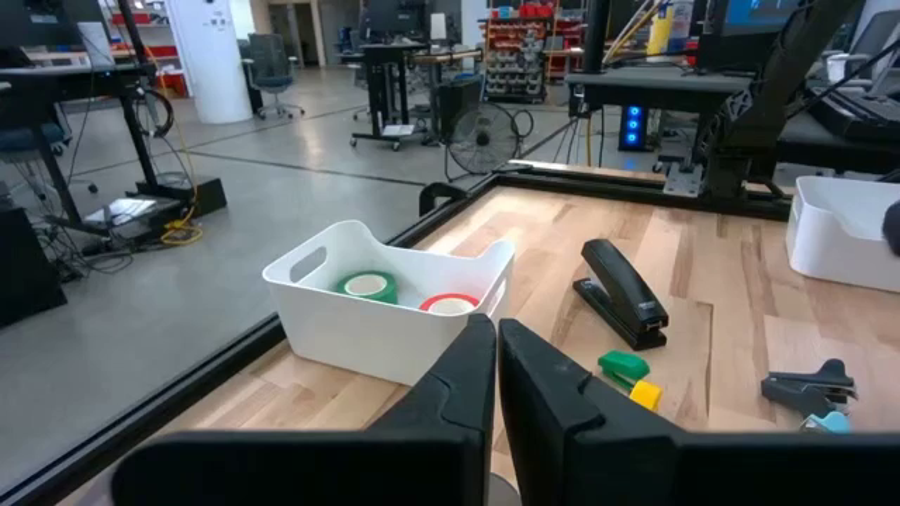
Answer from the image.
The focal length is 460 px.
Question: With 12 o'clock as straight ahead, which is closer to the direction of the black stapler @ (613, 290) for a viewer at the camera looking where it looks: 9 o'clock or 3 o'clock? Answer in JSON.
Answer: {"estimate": "3 o'clock"}

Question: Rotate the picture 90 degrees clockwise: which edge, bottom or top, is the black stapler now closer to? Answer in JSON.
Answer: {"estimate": "bottom"}

